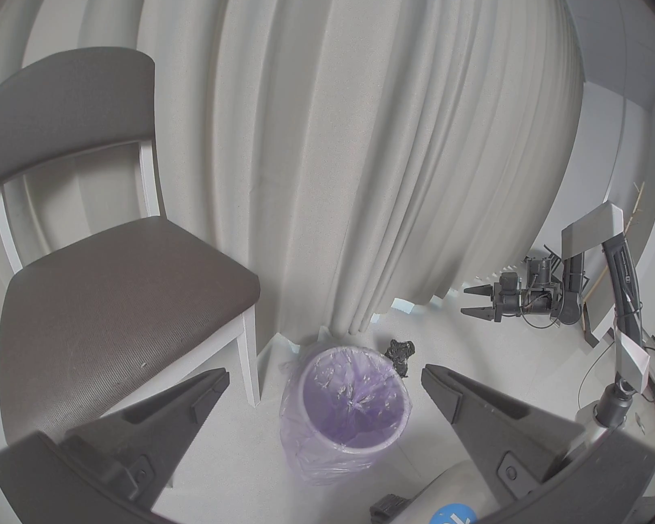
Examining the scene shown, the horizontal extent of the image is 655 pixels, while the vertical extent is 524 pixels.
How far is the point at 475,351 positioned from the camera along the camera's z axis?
84.4 centimetres

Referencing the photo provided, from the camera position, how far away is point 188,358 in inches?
8.39

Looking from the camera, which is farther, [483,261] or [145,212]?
[483,261]

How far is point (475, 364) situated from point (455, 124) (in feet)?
3.129

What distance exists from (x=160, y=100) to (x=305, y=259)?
473 mm

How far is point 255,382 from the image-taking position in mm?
423

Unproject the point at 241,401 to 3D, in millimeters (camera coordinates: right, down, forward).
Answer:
(-240, 390, 492)

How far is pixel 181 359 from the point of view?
0.202 meters

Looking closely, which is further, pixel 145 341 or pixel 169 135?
pixel 169 135

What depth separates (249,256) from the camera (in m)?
0.400

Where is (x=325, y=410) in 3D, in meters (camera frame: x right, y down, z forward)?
(-0.003, 0.314, 0.388)

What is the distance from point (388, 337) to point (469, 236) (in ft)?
2.013

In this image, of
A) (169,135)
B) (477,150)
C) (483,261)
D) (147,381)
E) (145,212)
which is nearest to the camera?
(147,381)

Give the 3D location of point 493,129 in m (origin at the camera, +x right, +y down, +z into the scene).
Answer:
(0.629, -0.502, 0.588)

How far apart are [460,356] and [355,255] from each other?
2.355 feet

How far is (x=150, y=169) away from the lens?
358 millimetres

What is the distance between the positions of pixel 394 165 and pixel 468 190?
48.1cm

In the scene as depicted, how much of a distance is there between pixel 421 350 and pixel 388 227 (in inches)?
23.12

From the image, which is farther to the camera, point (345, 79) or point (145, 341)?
point (345, 79)

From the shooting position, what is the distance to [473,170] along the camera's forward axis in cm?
66.2

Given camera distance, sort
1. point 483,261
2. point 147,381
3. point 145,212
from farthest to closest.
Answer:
1. point 483,261
2. point 145,212
3. point 147,381

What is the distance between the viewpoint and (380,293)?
2.246ft

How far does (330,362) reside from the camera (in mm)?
440
